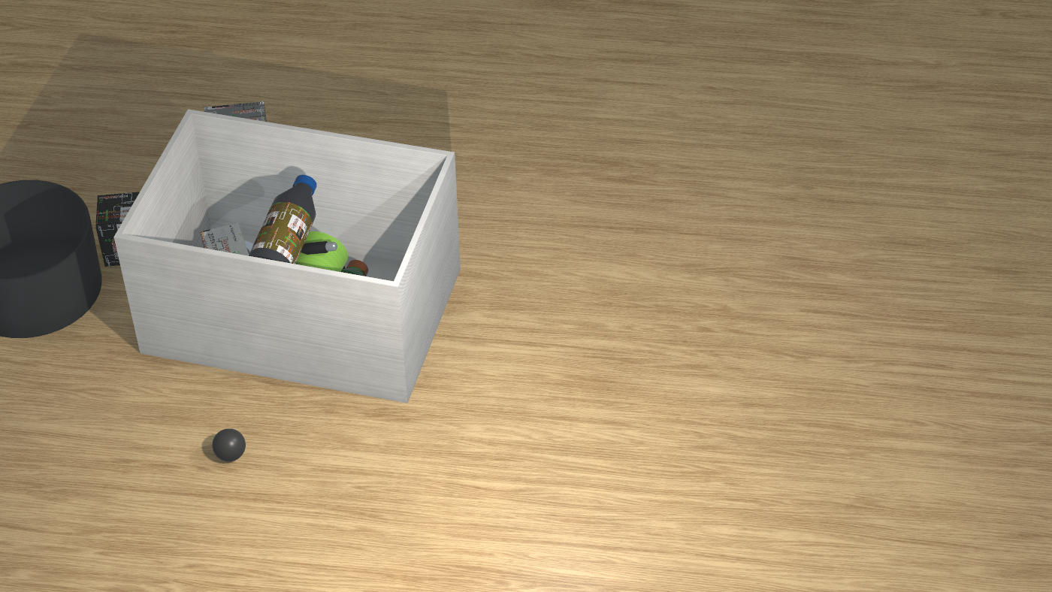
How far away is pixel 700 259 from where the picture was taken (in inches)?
108.44

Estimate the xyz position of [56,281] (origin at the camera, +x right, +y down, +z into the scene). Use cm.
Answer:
(-63.2, -2.0, 261.2)

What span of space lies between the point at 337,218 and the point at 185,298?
0.286 m

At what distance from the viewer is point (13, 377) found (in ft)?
8.566

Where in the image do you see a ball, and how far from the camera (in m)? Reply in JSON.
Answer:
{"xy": [228, 445], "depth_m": 2.474}

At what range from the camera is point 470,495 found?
2.461 meters

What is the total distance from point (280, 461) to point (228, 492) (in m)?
0.080

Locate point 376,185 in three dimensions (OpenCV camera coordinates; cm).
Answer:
(-20.5, -15.2, 265.8)

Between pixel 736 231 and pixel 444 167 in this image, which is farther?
pixel 736 231

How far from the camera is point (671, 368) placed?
260.9 cm

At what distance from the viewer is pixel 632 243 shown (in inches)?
109.39

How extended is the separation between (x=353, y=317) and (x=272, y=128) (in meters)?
0.324

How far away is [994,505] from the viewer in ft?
8.006

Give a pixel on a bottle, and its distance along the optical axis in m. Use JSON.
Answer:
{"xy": [287, 223], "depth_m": 2.531}

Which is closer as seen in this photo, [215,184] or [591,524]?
[591,524]

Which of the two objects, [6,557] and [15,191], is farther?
[15,191]

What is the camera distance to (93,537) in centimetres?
242.1

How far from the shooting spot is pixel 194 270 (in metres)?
2.488

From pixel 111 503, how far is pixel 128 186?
0.600 m
